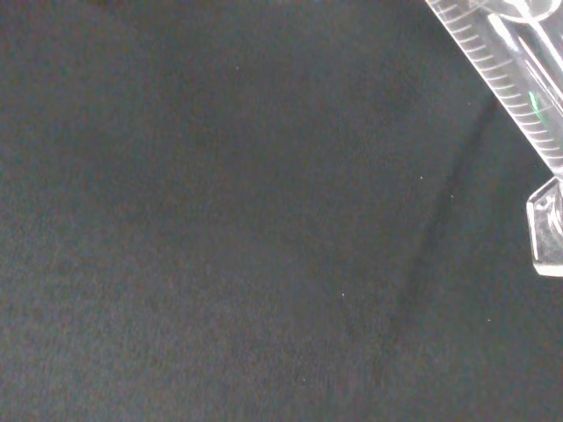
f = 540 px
As far as I can tell, the surface at (400,232) is 0.258 meters from the camera.
As far as I can tell, the surface at (127,188) is 0.248 meters from the camera.
As far as I can tell, the surface at (321,107) is 0.257 meters from the camera.
As far as I can tell, the surface at (311,95) is 0.257 meters from the camera.
As far as I can tell, the surface at (285,379) is 0.250 meters from the camera.
